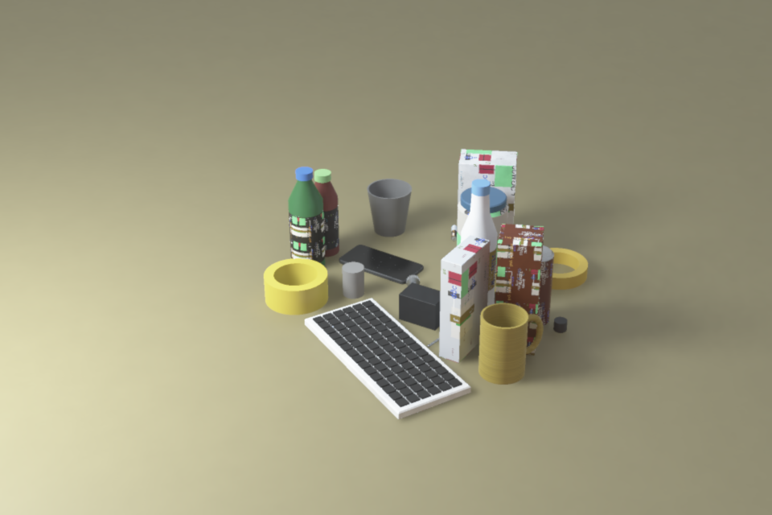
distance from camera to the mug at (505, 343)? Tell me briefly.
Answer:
The depth at the mug at (505, 343) is 1.84 m.
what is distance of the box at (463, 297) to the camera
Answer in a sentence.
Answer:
The distance between the camera and the box at (463, 297) comes out to 1.88 m.
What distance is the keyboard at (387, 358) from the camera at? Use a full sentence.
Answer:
In camera coordinates, the keyboard at (387, 358) has a depth of 1.92 m.
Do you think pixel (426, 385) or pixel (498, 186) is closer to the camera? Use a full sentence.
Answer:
In this photo, of pixel (426, 385) and pixel (498, 186), the one closer to the camera is pixel (426, 385).
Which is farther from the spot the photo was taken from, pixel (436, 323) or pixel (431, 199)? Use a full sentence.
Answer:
Given pixel (436, 323) and pixel (431, 199), the farther one from the lens is pixel (431, 199).
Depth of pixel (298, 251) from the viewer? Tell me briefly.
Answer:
The distance between the lens and pixel (298, 251) is 2.16 m.
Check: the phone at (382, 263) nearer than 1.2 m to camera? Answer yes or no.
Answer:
no
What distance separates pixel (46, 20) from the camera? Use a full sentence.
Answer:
Relative to the camera, pixel (46, 20) sits at a depth of 3.38 m.
